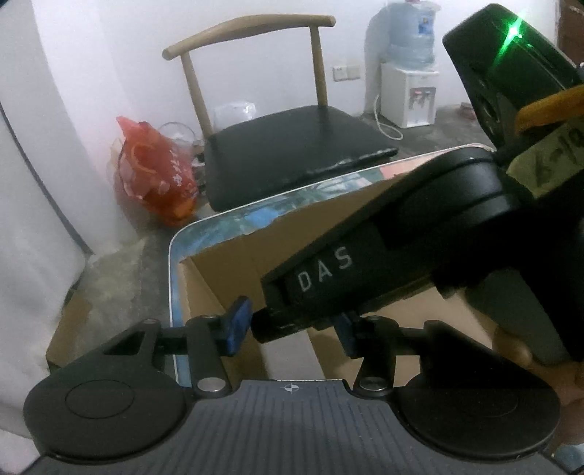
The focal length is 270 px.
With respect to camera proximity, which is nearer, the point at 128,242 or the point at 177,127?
the point at 128,242

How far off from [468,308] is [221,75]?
144.9 cm

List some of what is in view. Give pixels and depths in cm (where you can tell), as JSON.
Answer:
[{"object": "black-seated chair", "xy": [292, 154], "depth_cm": 54.8}, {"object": "red bag", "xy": [153, 172], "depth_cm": 84.5}, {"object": "water dispenser", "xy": [408, 65]}, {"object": "tabletop", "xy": [233, 222], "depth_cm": 35.3}]

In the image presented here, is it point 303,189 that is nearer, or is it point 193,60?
point 303,189

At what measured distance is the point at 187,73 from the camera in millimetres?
559

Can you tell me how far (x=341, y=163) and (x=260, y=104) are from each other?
1.098 m

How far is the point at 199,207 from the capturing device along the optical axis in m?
1.047

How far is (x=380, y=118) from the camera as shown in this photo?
1.474 m

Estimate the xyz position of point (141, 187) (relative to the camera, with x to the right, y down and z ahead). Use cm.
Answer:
(-54.0, -19.6, 85.3)

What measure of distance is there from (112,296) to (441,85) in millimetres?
2173

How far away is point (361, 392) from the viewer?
6.1 cm

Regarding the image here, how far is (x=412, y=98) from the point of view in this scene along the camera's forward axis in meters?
1.248

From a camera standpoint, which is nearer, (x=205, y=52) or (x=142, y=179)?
(x=142, y=179)

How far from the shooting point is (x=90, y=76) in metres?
0.710

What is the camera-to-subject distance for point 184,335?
0.089 meters

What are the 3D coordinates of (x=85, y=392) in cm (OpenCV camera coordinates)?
(-5.1, 3.7, 4.5)

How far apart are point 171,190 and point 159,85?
2.357 ft

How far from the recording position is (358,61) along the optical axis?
1273 mm
